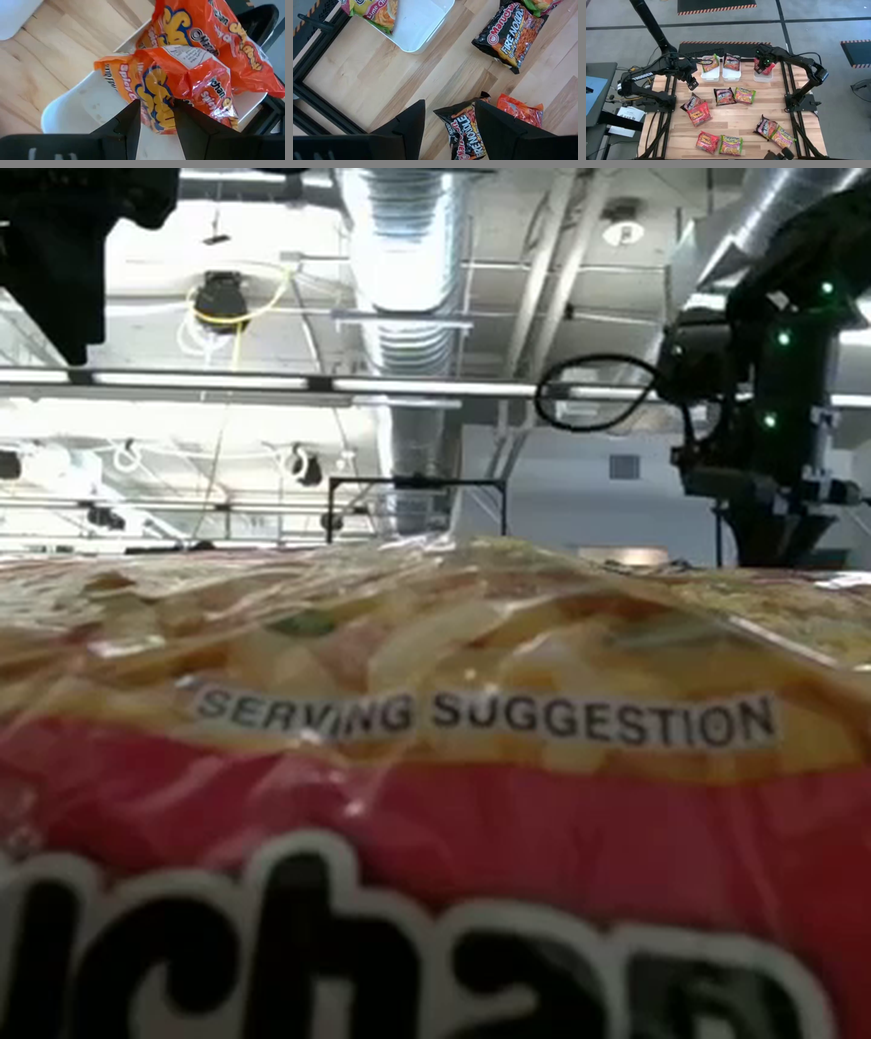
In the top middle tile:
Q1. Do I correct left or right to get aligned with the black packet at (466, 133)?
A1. right

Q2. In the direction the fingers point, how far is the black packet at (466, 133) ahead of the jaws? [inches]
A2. approximately 5.2 inches

